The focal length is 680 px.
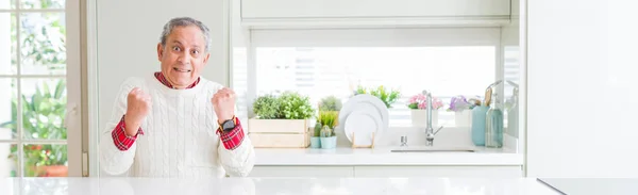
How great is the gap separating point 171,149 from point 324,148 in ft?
4.01

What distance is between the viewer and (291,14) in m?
3.23

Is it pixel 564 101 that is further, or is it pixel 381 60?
pixel 381 60

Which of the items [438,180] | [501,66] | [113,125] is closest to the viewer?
[438,180]

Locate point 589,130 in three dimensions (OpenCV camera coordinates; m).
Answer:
(1.19, 0.15, 2.98)

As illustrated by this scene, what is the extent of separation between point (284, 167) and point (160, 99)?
98 cm

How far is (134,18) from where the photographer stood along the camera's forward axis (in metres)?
2.97

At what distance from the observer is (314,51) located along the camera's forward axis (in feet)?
12.0

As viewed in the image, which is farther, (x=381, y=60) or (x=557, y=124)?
(x=381, y=60)

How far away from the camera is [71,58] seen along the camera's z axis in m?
3.06

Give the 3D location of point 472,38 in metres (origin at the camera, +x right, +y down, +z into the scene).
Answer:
(0.82, -0.31, 3.59)

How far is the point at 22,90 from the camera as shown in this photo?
3369mm

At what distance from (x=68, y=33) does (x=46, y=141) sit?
614mm

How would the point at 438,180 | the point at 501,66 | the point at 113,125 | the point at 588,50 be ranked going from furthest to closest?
the point at 501,66 → the point at 588,50 → the point at 113,125 → the point at 438,180

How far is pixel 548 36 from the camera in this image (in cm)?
298

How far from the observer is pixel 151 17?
2973 mm

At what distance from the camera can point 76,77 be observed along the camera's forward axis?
3.06 m

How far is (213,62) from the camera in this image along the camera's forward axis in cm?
298

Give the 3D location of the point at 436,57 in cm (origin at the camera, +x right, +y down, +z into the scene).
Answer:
(63, -22, 365)

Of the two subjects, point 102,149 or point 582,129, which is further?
point 582,129

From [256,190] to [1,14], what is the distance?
2363 millimetres

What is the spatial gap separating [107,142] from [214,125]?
0.33 meters

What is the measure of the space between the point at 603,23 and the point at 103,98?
2216 millimetres
